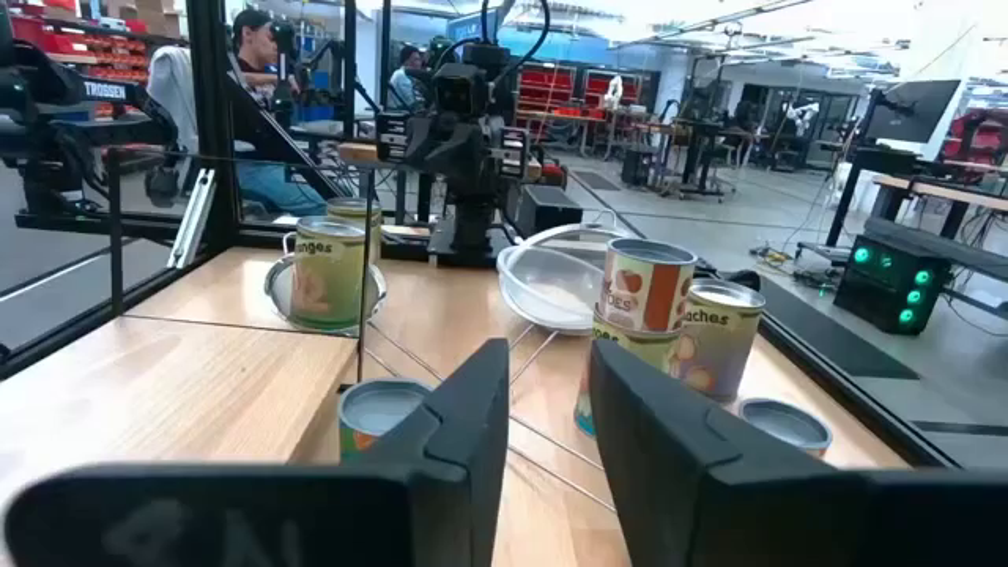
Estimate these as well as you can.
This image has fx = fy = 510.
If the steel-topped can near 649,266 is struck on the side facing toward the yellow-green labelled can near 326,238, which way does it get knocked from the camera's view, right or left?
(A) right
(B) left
A
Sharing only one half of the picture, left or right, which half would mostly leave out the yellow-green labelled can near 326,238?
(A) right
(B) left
A
